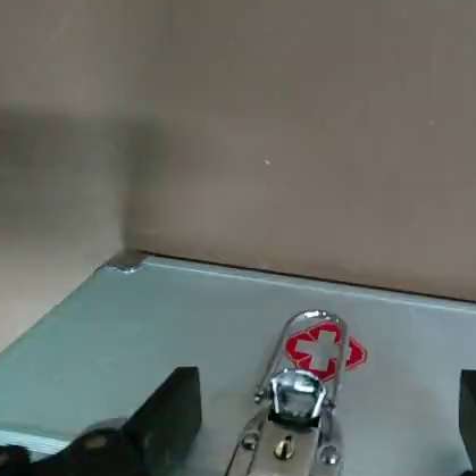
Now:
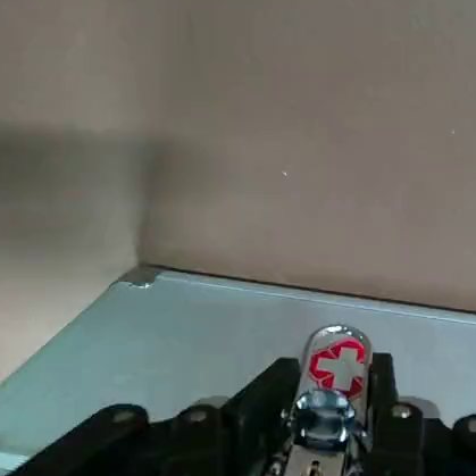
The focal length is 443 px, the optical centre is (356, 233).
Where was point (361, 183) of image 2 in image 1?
[342, 171]
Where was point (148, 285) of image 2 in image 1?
[133, 271]
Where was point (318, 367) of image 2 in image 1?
[297, 348]
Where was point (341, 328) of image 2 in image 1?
[319, 314]
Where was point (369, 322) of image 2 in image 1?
[348, 307]
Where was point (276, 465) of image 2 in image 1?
[250, 439]
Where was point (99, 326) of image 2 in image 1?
[83, 309]
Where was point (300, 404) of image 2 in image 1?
[274, 383]
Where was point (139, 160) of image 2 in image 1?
[123, 146]
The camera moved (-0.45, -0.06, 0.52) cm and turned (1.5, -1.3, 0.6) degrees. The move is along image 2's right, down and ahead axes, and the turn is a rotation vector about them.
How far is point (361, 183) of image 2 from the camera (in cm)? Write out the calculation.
Same point in image 1: (342, 171)
Lens distortion: small
Corrected for the turn = (342, 171) rotated by (-1.5, 1.3, -0.6) degrees = (352, 183)
Parallax in x = 352 − 361 = -9 px, too small to triangulate
Depth ≈ 19.7 cm
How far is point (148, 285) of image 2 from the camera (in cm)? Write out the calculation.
Same point in image 1: (133, 271)
Lens distortion: small
Corrected for the turn = (133, 271) rotated by (-1.5, 1.3, -0.6) degrees = (145, 284)
Parallax in x = 145 − 148 = -3 px, too small to triangulate
Depth ≈ 21.2 cm
